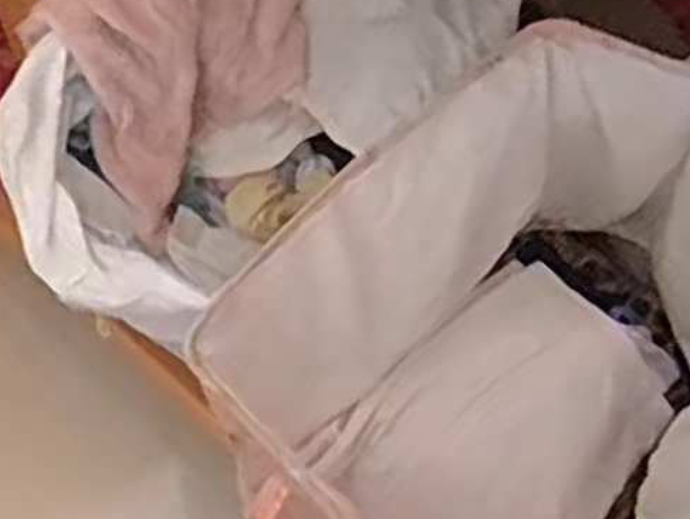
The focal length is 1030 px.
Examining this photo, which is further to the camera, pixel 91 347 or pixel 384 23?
pixel 91 347

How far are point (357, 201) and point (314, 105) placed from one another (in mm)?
292

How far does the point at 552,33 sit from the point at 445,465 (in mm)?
456

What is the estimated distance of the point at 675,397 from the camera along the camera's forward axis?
121.3cm

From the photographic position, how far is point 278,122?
1.332 m

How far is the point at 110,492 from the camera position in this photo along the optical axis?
75.54 inches

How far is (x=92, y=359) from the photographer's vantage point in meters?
1.914

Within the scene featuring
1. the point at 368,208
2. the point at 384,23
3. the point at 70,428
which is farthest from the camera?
the point at 70,428

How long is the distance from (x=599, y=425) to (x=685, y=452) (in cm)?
12.9

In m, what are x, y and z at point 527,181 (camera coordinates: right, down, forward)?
(0.185, -0.080, 1.054)

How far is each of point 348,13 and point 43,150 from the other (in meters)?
0.404

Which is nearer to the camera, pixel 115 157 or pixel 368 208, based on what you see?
pixel 368 208

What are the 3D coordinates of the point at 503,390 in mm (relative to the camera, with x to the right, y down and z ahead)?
(163, 134, 1085)

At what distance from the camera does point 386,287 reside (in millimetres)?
1041

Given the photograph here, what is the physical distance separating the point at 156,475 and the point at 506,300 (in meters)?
1.058

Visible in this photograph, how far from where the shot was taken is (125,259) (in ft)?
3.496

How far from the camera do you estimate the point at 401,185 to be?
1004mm

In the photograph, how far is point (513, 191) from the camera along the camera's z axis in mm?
1050

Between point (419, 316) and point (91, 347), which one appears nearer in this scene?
point (419, 316)

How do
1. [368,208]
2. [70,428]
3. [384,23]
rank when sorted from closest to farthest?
[368,208]
[384,23]
[70,428]

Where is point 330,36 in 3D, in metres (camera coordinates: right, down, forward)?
(-0.019, -0.279, 1.278)

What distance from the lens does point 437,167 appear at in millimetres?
1006

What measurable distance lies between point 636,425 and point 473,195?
12.02 inches
